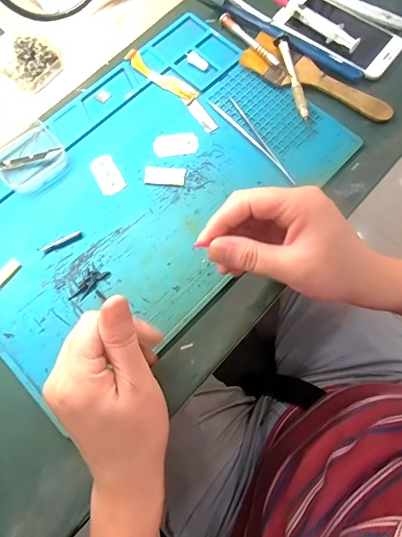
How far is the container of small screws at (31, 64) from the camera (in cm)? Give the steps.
Edges: (13, 37), (57, 74)
Real span ≈ 6.3 cm
Span in pixels = sqrt((57 - 13)^2 + (74 - 37)^2) = 57 px
Focal length ≈ 380 px
Depth = focal length * real span / span in pixels = 380 * 6.3 / 57 = 42.0 cm
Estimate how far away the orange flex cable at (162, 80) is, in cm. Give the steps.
Edges: (126, 54), (195, 99)
Real span ≈ 8.8 cm
Span in pixels = sqrt((195 - 126)^2 + (99 - 54)^2) = 82 px
Depth = focal length * real span / span in pixels = 380 * 8.8 / 82 = 40.8 cm
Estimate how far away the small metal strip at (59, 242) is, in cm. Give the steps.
Edges: (41, 251), (82, 233)
Real span ≈ 4.1 cm
Span in pixels = sqrt((82 - 41)^2 + (251 - 233)^2) = 45 px
Depth = focal length * real span / span in pixels = 380 * 4.1 / 45 = 34.6 cm
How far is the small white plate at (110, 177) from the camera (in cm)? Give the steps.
Edges: (97, 157), (116, 193)
Real span ≈ 4.0 cm
Span in pixels = sqrt((116 - 97)^2 + (193 - 157)^2) = 41 px
Depth = focal length * real span / span in pixels = 380 * 4.0 / 41 = 37.1 cm
